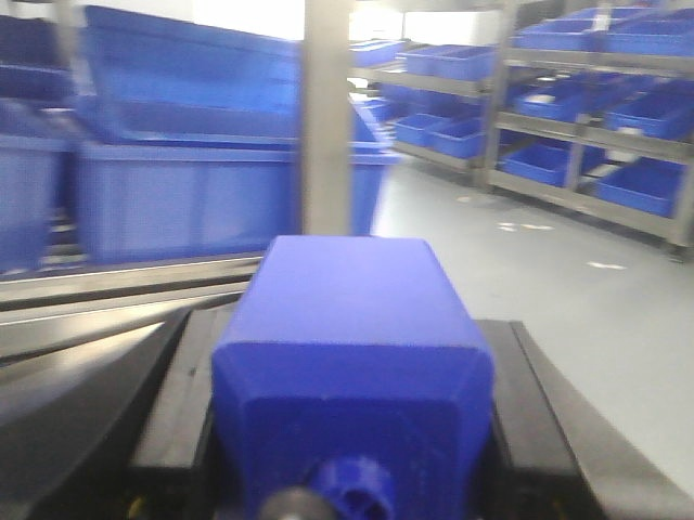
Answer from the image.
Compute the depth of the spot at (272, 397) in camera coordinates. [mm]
72mm.

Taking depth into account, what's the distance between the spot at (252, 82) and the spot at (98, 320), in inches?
23.7in.

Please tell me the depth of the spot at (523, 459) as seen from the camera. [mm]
72mm.

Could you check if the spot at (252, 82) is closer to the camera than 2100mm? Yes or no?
Yes.

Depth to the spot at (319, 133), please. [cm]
67.3cm.

